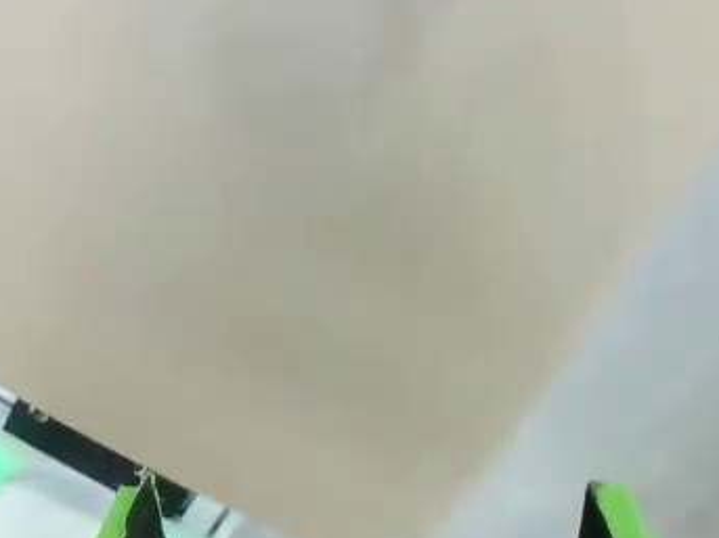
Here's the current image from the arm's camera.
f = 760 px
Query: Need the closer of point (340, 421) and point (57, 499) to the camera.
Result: point (340, 421)
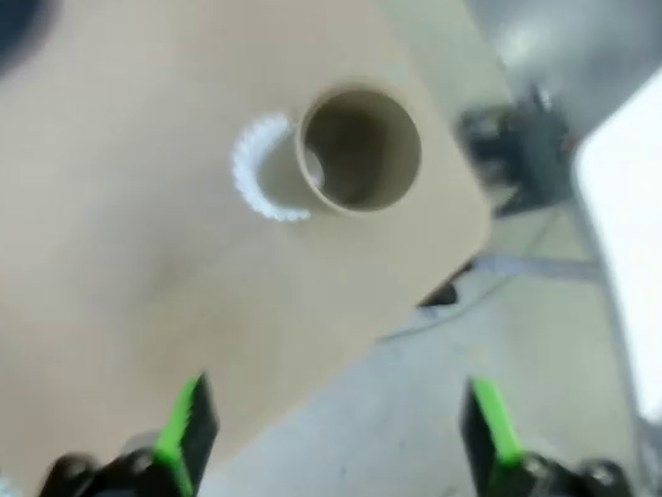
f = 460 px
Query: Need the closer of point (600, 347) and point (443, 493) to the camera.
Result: point (443, 493)
